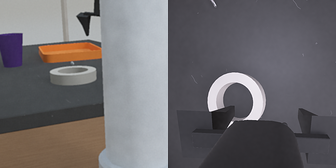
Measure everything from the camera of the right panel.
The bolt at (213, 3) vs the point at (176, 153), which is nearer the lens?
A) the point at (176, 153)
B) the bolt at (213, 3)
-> B
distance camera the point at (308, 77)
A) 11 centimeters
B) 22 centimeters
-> B
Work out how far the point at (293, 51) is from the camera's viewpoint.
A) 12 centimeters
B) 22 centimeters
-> B
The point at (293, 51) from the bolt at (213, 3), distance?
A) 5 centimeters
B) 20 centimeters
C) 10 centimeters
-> B
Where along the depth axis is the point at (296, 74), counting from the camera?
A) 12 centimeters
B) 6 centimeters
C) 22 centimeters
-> C
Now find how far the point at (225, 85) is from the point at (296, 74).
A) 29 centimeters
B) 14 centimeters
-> B
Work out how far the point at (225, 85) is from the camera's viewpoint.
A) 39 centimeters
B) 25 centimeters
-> B
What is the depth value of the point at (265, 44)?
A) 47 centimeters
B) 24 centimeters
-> B
